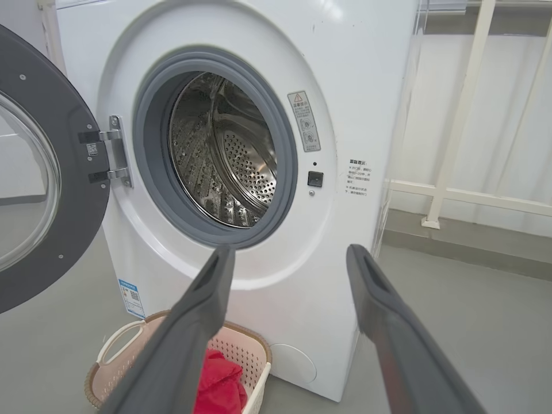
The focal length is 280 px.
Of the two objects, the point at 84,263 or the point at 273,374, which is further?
the point at 84,263

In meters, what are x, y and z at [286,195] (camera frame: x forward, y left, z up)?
(0.447, -0.015, 0.018)

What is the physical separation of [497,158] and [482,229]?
0.31 metres

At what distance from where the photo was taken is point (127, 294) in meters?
0.73

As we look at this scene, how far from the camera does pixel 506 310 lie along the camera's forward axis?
2.713 ft

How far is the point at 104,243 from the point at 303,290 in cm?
101.9

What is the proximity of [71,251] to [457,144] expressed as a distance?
1.25 m

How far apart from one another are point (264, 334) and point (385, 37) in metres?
0.52

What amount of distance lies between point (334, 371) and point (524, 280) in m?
0.92

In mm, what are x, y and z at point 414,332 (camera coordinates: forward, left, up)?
(67, -35, -31)

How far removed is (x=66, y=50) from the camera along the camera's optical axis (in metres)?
0.52

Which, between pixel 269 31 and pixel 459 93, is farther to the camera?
pixel 459 93

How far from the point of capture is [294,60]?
1.246 ft

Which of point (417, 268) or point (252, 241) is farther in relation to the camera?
point (417, 268)

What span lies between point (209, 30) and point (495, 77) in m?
1.11

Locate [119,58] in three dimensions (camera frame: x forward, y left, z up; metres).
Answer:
(0.498, 0.265, 0.251)

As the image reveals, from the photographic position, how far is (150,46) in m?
0.47

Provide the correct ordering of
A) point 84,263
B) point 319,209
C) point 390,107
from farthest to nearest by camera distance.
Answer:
point 84,263 > point 319,209 > point 390,107

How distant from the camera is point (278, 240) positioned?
1.593ft

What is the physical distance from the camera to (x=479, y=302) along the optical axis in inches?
34.13

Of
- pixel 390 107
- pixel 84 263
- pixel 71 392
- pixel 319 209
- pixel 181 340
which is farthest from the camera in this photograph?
pixel 84 263

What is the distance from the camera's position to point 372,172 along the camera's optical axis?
366mm

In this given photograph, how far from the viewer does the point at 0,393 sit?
21.51 inches
